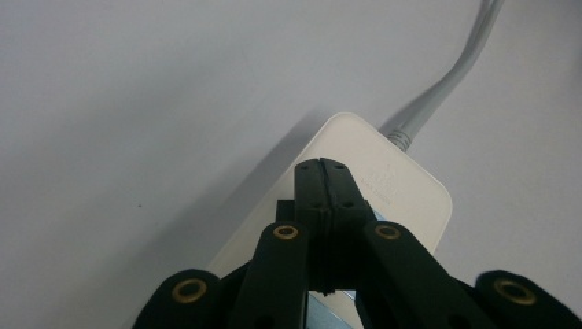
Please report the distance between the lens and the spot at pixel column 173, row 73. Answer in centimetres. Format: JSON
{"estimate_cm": 15.3}
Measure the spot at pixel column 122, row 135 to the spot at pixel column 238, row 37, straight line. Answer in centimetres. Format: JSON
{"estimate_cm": 8.2}
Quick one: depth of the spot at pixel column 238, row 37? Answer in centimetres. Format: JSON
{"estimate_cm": 16.9}
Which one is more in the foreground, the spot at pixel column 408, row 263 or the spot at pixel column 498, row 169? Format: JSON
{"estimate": "spot at pixel column 408, row 263"}
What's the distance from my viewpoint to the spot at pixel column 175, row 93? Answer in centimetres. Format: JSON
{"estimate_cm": 15.1}
